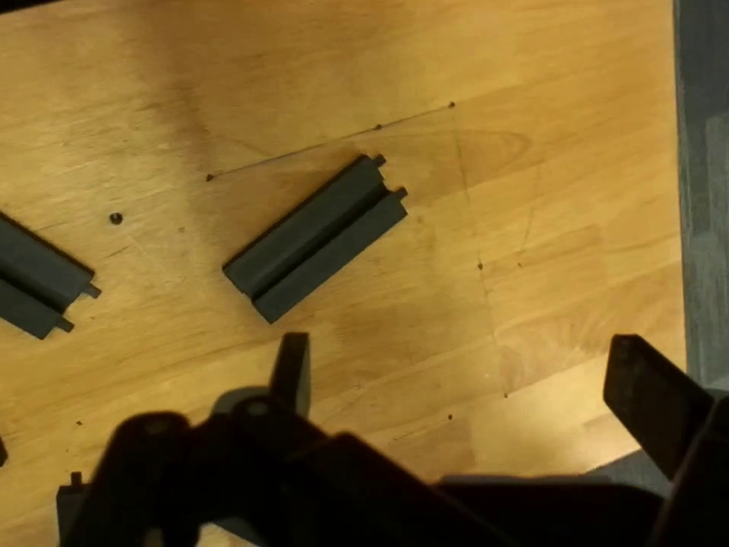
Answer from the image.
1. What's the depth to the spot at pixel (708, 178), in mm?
~1871 mm
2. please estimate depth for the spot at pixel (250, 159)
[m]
~0.443 m
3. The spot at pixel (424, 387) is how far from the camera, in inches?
~21.7 in
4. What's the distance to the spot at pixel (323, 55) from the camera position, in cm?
~43.7 cm
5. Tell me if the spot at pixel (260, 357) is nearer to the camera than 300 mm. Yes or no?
no
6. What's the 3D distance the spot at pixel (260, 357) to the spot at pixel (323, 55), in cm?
~25.9 cm
